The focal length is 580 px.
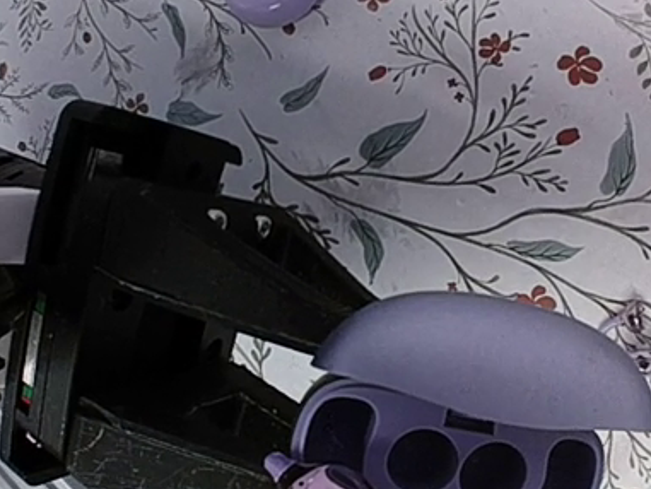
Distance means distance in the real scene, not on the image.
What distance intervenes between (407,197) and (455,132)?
0.033 metres

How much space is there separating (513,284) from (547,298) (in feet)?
0.048

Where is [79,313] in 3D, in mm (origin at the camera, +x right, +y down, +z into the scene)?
(-54, 15, 119)

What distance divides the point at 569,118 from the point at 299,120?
0.114 metres

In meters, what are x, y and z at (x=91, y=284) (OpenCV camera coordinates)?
(-0.051, 0.009, 0.119)

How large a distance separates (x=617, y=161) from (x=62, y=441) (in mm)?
208

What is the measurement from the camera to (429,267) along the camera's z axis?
0.231 metres

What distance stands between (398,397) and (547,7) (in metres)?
0.182

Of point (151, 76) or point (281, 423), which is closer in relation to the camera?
point (281, 423)

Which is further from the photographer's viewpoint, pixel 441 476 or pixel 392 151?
pixel 392 151

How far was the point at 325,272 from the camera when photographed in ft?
0.492

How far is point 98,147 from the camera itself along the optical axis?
13.1 cm

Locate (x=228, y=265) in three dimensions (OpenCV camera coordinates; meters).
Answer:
(-0.019, 0.004, 0.115)

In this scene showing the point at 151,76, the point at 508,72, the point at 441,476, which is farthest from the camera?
the point at 151,76

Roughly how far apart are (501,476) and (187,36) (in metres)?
0.248

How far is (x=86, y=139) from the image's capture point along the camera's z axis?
0.129m

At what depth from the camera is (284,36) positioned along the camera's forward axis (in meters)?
0.254

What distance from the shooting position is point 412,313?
0.088 metres

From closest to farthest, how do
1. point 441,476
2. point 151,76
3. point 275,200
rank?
point 441,476
point 275,200
point 151,76

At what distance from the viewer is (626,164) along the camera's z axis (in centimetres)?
20.2

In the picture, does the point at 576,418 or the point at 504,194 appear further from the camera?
the point at 504,194

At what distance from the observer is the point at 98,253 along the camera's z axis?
119 millimetres

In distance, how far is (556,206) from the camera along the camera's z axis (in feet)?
0.698
